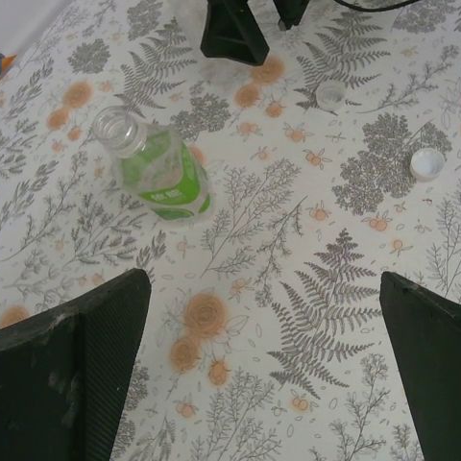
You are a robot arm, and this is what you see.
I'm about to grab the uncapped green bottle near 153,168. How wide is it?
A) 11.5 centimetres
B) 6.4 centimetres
B) 6.4 centimetres
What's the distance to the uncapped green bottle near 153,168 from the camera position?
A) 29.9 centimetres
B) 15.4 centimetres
A) 29.9 centimetres
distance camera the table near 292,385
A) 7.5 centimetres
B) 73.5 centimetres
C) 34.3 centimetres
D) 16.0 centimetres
C) 34.3 centimetres
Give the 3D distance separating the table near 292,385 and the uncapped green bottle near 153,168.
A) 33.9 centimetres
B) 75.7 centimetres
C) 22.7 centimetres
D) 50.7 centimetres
C) 22.7 centimetres
